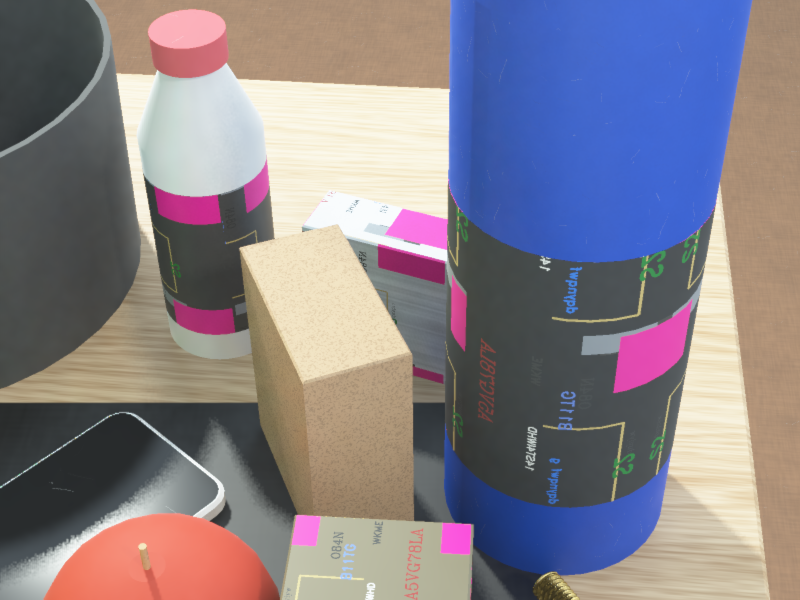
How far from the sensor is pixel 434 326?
566 millimetres

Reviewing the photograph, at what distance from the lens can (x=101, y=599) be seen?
0.414 metres

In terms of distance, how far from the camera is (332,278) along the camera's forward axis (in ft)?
1.605

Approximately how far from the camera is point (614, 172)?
0.384 meters

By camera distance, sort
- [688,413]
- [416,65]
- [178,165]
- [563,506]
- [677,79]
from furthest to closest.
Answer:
[416,65], [688,413], [178,165], [563,506], [677,79]

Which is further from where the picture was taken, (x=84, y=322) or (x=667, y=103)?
(x=84, y=322)

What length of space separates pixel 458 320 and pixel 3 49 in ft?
1.111

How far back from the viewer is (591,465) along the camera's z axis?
46.7 centimetres

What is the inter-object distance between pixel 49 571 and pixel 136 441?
70mm

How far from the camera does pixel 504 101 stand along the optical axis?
1.251 ft

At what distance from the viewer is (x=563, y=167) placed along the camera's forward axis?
0.385 meters

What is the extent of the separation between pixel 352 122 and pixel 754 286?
50.02 inches

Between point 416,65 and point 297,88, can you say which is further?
point 416,65

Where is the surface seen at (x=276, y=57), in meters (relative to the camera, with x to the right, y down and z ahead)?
(-0.220, -0.432, 2.380)

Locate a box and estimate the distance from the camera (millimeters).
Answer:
(330, 378), 452 millimeters

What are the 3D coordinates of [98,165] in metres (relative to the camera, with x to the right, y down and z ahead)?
(-0.130, -0.058, 0.577)

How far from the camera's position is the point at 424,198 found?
2.261 ft

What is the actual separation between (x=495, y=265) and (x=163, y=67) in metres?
0.174
